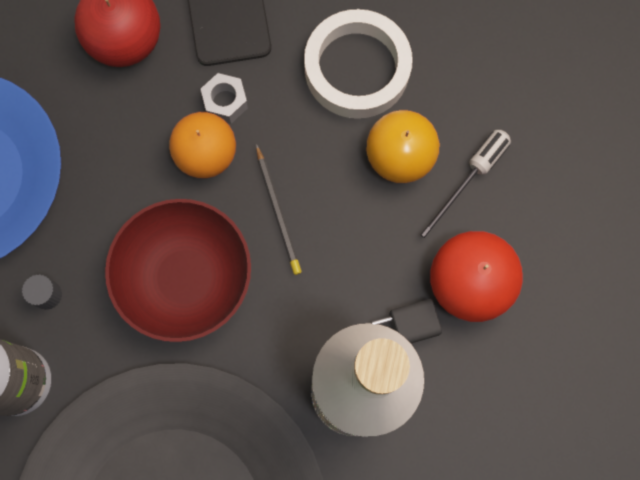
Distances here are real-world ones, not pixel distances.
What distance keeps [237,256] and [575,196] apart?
32.2cm

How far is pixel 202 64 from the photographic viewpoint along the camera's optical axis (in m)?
0.829

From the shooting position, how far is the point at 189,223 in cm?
78.1

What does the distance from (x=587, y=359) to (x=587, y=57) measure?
29.5cm

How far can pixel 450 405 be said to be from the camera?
763 millimetres

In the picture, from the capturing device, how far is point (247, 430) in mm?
746

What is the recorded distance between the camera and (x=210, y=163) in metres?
0.763

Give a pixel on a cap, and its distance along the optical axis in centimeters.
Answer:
(42,292), 75.1 centimeters

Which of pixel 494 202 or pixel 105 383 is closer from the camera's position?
pixel 105 383

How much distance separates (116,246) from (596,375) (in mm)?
444

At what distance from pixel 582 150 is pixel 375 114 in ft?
0.659

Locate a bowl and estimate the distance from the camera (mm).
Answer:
(178, 270), 783 mm

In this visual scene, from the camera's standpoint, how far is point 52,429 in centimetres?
73.7

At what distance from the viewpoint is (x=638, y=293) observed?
0.788 metres

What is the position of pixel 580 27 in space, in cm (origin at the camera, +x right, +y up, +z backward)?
(25.8, 21.0, -84.7)

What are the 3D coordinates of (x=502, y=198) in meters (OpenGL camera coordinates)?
(0.172, 0.039, -0.807)

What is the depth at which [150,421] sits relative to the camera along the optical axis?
2.460ft

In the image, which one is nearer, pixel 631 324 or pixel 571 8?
pixel 631 324

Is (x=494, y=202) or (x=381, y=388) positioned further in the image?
(x=494, y=202)
